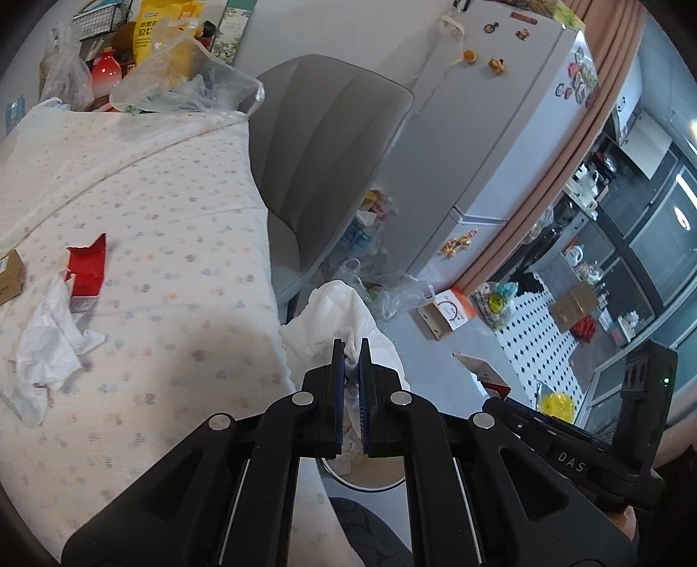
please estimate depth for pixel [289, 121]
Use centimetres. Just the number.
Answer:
60.4
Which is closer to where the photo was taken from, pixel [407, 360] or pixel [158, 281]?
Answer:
pixel [158, 281]
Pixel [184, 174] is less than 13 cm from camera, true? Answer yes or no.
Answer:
no
